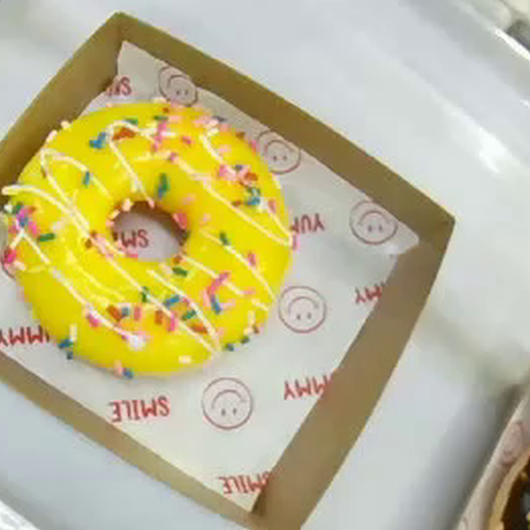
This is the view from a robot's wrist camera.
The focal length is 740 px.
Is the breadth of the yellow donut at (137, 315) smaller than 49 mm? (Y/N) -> N
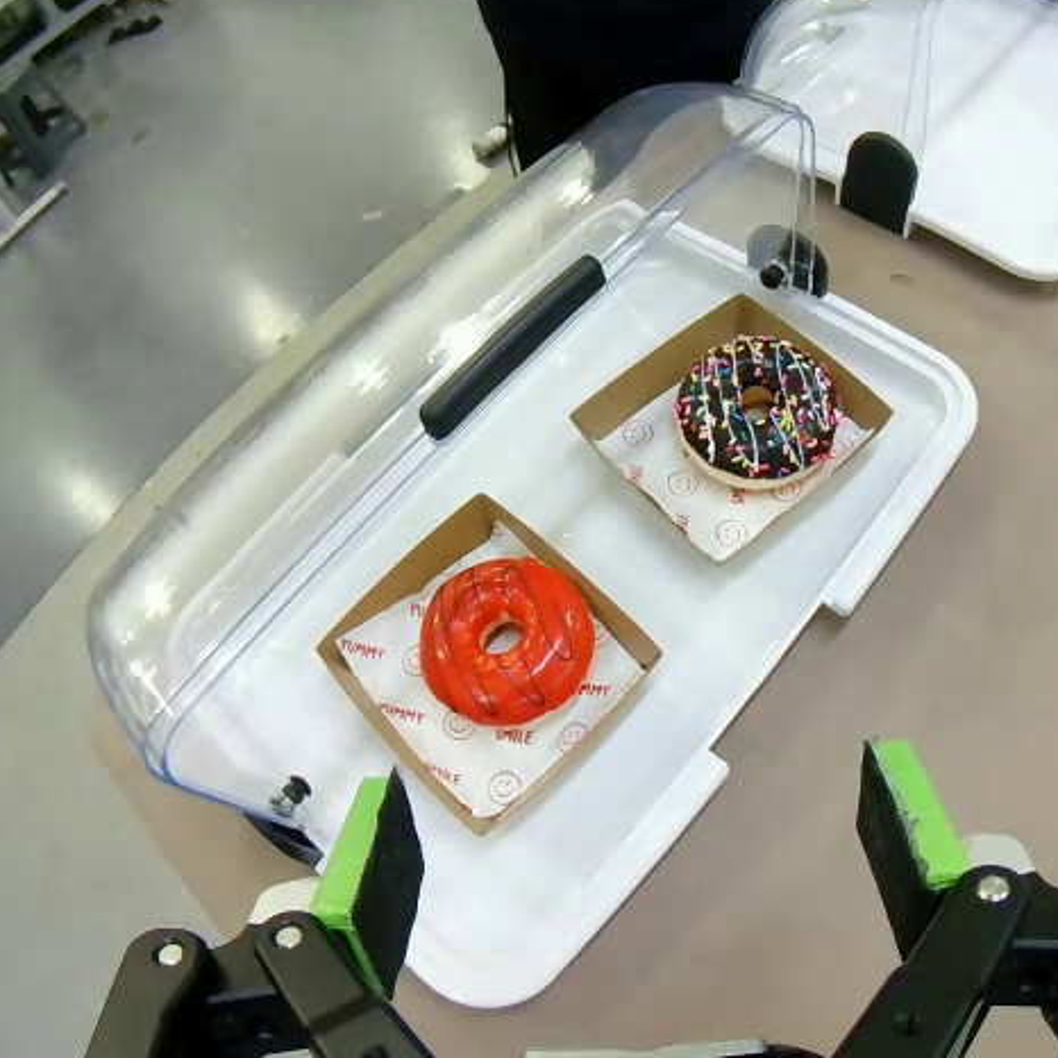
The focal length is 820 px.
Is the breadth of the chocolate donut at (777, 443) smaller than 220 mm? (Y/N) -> Y
